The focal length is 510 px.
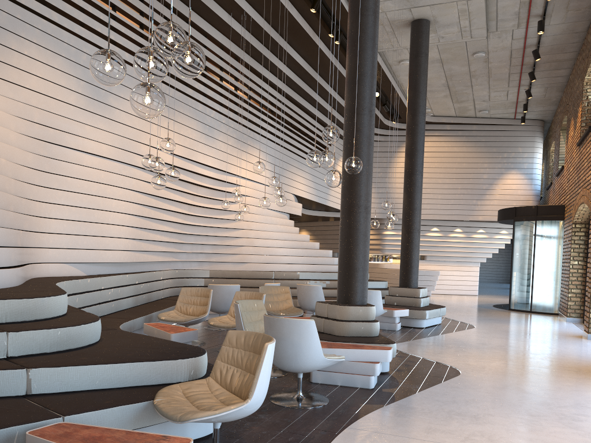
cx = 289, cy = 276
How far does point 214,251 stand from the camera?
1071 centimetres

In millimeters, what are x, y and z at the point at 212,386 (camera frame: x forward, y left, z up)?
(3355, 507, -723)

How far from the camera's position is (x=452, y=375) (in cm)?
572

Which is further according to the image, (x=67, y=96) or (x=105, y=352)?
(x=67, y=96)

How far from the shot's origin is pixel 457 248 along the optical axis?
18.9 meters

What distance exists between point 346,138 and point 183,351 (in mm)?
3587

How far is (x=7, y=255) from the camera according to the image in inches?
179

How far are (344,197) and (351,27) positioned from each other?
2.02 meters

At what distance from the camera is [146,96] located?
237cm

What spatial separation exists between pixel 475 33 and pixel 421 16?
1.44 m

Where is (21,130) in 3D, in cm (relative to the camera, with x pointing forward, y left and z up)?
(568, 299, 164)

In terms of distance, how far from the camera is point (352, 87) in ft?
19.8

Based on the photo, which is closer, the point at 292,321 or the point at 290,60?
the point at 292,321

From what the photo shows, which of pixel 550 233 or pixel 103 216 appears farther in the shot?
pixel 550 233

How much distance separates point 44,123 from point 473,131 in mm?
14975

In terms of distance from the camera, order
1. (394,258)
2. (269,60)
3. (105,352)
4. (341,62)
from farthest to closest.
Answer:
1. (394,258)
2. (341,62)
3. (269,60)
4. (105,352)

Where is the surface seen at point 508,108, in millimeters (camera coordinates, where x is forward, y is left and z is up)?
(16001, -6874, 5298)

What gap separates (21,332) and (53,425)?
0.96 meters

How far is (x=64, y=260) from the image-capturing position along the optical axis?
20.9ft

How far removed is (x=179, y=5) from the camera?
27.4 ft

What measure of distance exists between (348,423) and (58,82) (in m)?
5.26

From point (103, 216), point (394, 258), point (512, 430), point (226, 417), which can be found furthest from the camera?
point (394, 258)

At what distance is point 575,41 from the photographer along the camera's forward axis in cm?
1108
